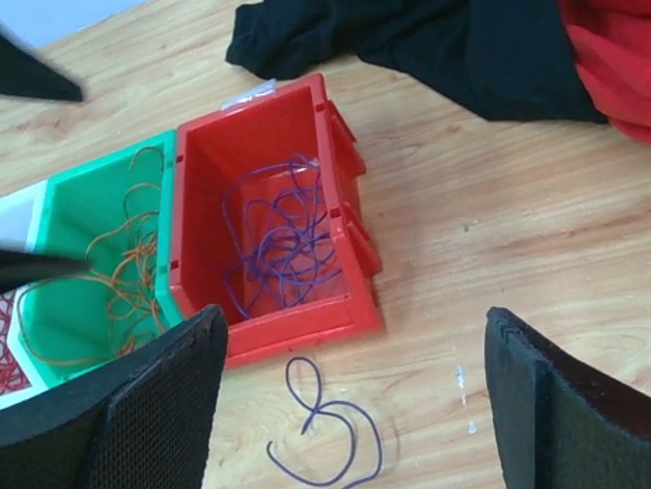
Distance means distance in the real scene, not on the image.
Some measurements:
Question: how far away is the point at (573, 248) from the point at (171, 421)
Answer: From the point at (171, 421) to the point at (573, 248) it is 12.5 inches.

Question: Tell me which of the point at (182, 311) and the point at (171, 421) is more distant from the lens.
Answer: Of the pair the point at (182, 311) and the point at (171, 421), the one farther out is the point at (182, 311).

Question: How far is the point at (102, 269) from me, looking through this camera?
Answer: The z-distance from the camera to the point at (102, 269) is 19.9 inches.

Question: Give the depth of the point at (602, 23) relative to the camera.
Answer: The camera is separated from the point at (602, 23) by 15.7 inches.

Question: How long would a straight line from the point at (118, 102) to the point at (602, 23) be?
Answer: The direct distance between the point at (118, 102) and the point at (602, 23) works out to 18.9 inches.

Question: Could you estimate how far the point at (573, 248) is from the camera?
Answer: From the viewpoint of this photo, the point at (573, 248) is 14.5 inches away.

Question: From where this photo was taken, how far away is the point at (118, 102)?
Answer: The point at (118, 102) appears at a camera distance of 25.7 inches.

